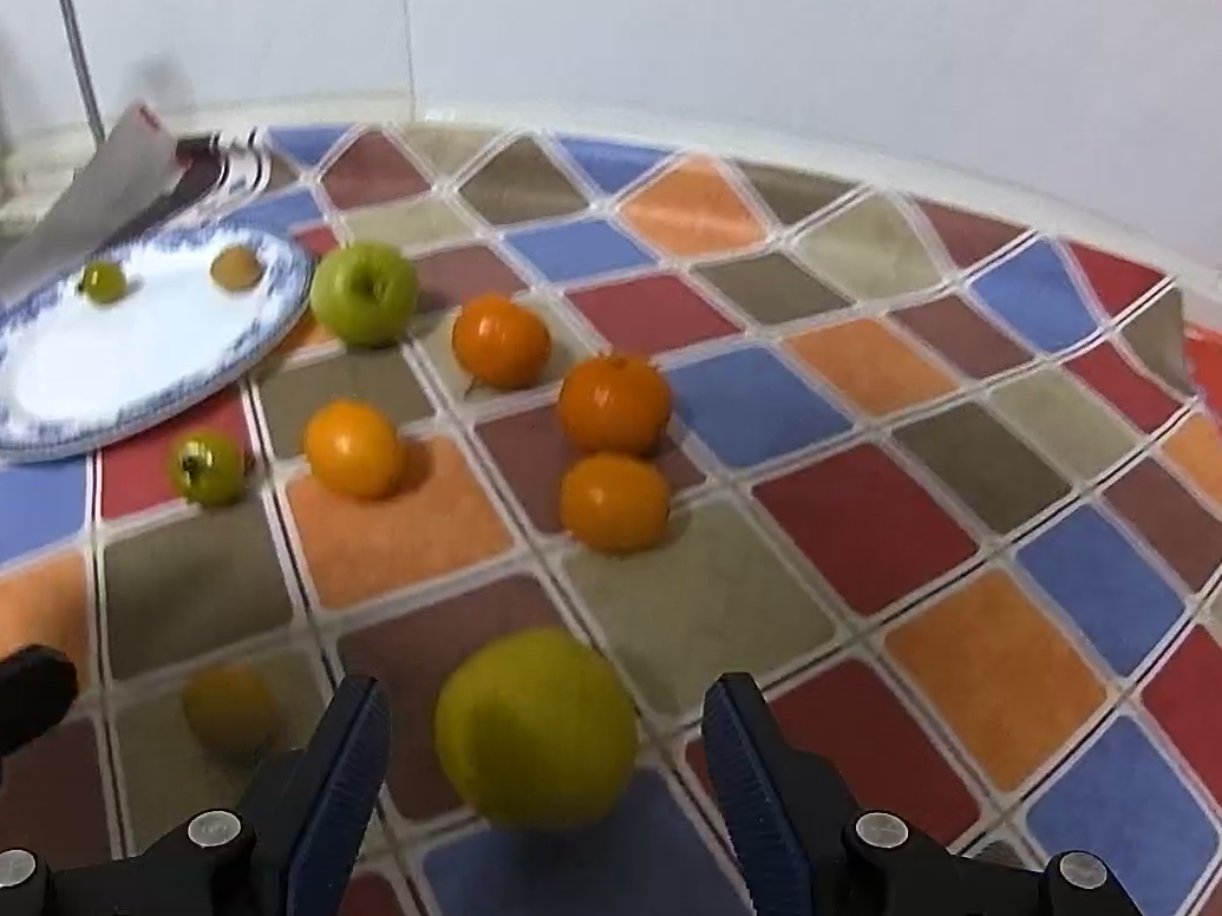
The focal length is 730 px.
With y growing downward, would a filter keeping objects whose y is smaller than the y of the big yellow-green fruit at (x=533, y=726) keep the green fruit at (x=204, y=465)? yes
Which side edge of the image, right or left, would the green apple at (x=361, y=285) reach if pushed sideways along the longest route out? right
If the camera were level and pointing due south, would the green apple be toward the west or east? east
